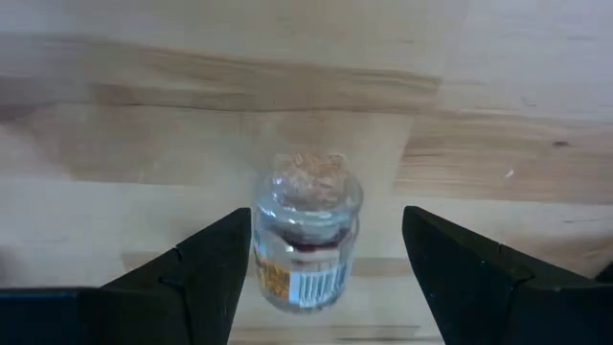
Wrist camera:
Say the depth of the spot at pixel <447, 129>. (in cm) About 12.4 cm from the camera.
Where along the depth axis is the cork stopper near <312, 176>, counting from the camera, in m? The camera is 0.105 m from the cork stopper near <312, 176>.
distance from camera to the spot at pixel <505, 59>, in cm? About 10.8 cm.
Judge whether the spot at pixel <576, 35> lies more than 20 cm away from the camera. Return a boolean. false
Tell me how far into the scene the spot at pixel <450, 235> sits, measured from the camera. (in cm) About 8.2 cm.
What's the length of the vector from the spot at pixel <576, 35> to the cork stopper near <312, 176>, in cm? roughly 10.1 cm
